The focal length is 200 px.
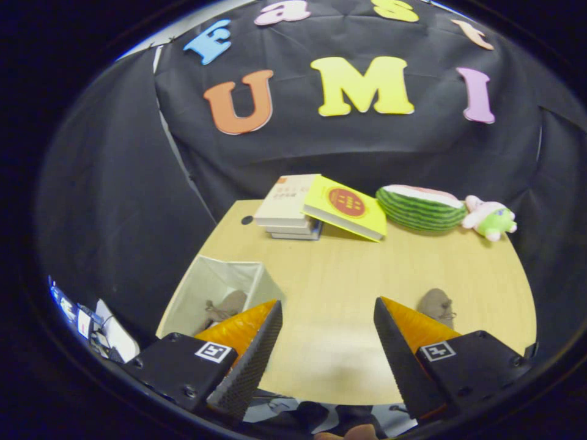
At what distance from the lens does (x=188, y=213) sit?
1.030 meters

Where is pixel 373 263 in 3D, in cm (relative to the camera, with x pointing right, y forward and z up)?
(21.5, 50.0, -13.6)

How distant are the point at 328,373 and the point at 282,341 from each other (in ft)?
0.446

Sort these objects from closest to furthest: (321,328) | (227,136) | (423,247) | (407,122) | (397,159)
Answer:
(321,328) → (423,247) → (407,122) → (397,159) → (227,136)

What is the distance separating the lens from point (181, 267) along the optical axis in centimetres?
99.4

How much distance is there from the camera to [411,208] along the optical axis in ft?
1.642

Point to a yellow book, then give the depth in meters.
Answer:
(345, 207), 0.571 meters

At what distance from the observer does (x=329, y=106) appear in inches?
24.12

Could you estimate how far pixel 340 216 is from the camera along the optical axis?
536 mm

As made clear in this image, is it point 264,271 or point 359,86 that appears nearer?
point 264,271

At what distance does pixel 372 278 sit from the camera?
18.19 inches

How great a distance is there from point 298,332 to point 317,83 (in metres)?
0.879

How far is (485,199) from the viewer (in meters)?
0.616

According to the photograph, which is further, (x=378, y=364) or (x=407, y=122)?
(x=407, y=122)

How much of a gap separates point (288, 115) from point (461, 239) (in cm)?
79.8

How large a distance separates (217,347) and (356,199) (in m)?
0.614

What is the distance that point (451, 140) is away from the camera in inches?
20.90

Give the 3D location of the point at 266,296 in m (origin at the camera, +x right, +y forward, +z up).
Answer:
(-0.062, 0.391, -0.181)
